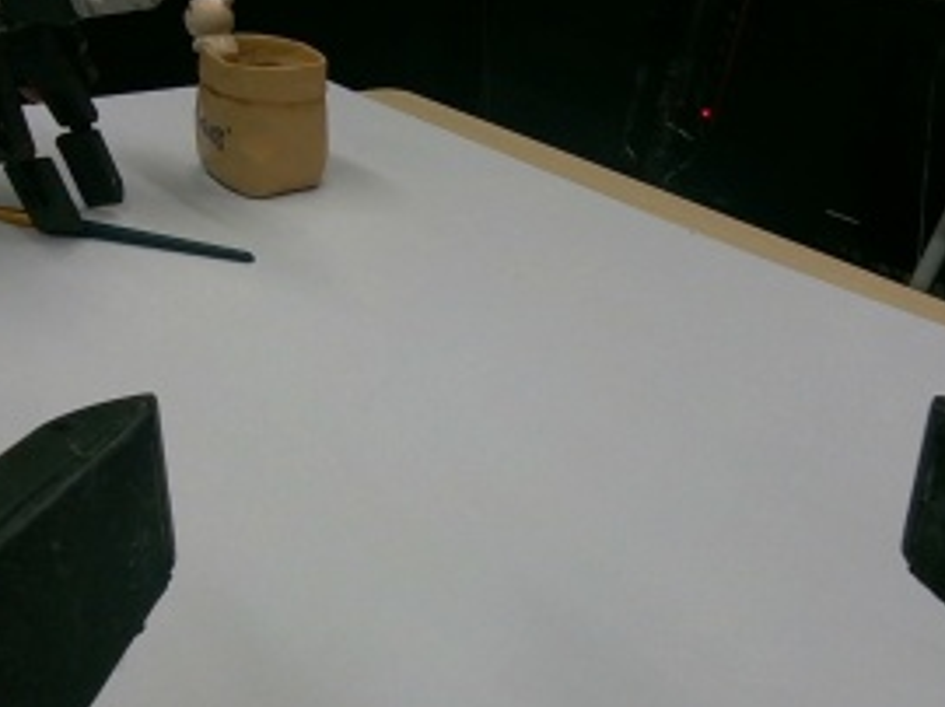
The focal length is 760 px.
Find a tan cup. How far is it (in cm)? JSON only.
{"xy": [260, 117], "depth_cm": 42.5}
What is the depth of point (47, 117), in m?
0.526
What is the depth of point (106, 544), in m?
0.074
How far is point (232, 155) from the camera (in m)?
0.439
